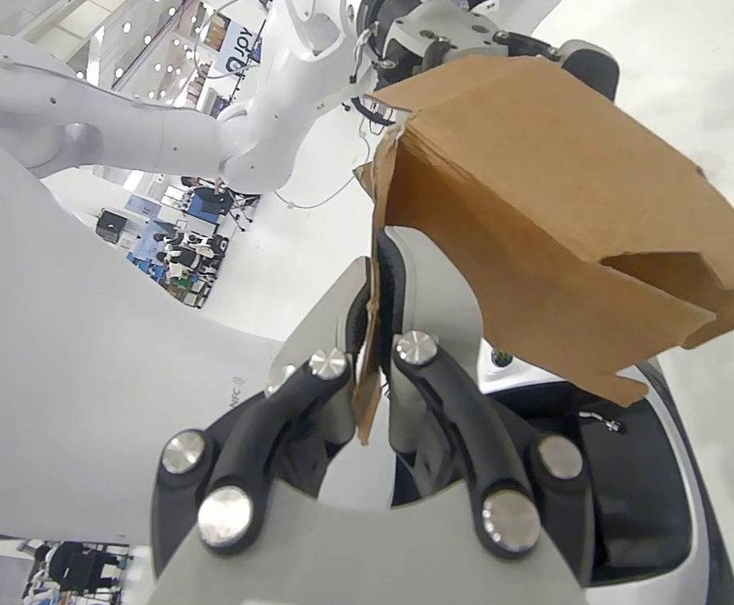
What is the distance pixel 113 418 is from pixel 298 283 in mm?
2990

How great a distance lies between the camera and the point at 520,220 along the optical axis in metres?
0.114

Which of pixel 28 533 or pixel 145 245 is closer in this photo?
pixel 28 533

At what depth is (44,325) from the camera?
259 mm

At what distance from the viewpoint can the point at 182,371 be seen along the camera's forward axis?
1.108 feet

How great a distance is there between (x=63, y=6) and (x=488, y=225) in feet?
22.045

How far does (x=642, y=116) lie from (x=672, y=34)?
0.095m

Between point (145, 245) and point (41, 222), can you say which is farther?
point (145, 245)

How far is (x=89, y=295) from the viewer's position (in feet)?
0.950

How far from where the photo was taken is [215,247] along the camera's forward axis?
18.994 ft

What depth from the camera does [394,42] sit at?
8.65 inches

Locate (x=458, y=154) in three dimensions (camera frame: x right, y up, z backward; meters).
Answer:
(0.031, 0.047, -0.120)

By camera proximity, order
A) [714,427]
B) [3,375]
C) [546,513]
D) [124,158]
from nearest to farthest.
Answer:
[546,513] < [3,375] < [714,427] < [124,158]

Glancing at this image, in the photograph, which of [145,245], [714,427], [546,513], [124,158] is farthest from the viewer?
[145,245]

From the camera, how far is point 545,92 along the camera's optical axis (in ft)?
0.461

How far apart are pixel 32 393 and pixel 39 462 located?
47 millimetres

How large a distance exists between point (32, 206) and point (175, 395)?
17.9 cm

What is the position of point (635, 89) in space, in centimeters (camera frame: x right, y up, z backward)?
(28.0, 21.8, -36.9)

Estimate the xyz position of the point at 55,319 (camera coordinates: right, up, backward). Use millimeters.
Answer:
(-216, -13, -265)

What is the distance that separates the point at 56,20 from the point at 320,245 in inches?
188.83

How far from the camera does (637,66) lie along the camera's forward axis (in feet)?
1.231

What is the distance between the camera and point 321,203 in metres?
3.412

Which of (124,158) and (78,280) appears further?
(124,158)
